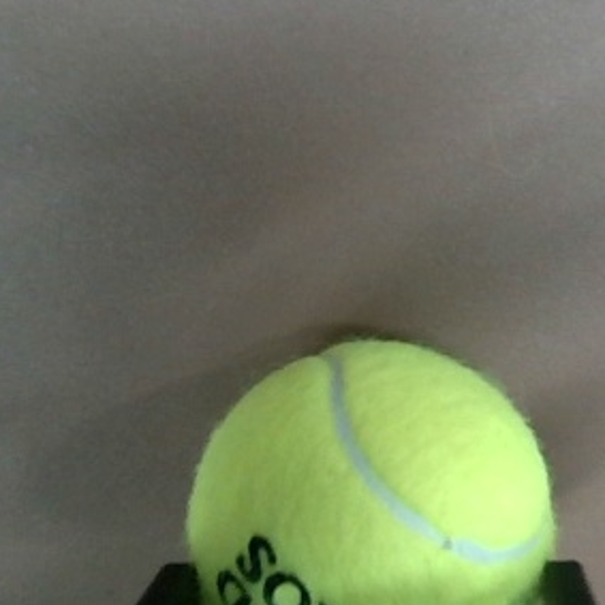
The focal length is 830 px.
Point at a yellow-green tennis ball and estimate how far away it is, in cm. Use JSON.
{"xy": [370, 512], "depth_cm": 12.5}
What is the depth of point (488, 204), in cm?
16.9
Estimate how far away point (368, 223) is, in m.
0.167
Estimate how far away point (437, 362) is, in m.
0.149
